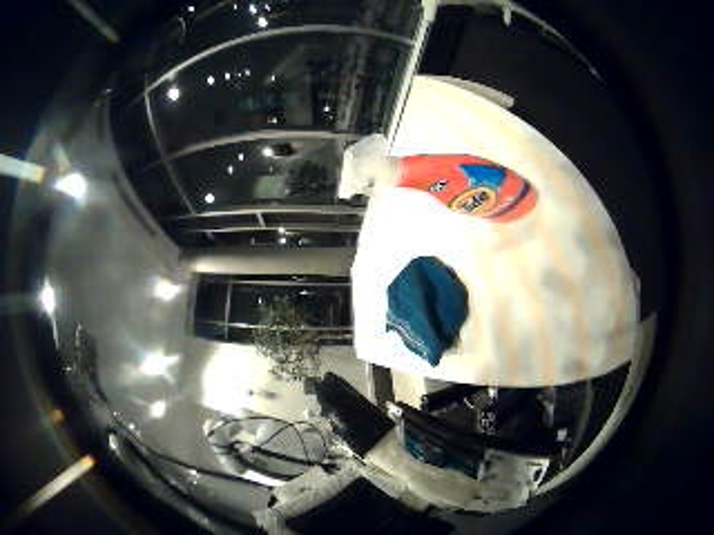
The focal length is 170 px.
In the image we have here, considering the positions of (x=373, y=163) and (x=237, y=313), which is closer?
(x=373, y=163)

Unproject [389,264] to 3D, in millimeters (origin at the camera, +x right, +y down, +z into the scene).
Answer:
(149, 3, 775)

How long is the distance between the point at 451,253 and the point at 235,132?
2335 mm

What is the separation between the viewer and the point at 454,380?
335mm

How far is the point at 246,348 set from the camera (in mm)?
2878

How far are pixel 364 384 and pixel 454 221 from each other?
3646 millimetres

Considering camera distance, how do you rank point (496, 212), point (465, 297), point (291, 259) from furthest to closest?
point (291, 259) > point (465, 297) > point (496, 212)

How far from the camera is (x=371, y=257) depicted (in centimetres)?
107.7

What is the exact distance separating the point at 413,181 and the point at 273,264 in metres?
3.103

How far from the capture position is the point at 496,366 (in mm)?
228

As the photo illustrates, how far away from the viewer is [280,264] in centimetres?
289.1

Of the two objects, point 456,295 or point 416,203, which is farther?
point 416,203

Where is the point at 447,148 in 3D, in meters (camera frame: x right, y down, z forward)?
(0.239, -0.305, 0.364)

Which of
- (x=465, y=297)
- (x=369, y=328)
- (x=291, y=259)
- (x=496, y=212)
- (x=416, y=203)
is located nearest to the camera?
(x=496, y=212)

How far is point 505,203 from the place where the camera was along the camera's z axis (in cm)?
17.2

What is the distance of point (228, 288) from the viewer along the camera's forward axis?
11.074ft

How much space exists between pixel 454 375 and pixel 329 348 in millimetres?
3362

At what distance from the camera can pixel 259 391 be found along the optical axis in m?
2.531

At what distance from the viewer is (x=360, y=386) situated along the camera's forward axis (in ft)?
9.705

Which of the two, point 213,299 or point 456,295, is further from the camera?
point 213,299

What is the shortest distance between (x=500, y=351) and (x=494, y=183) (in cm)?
28.2

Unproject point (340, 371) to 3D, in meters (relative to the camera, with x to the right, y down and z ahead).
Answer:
(-0.328, 2.145, 3.052)

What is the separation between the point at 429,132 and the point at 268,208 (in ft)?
8.161
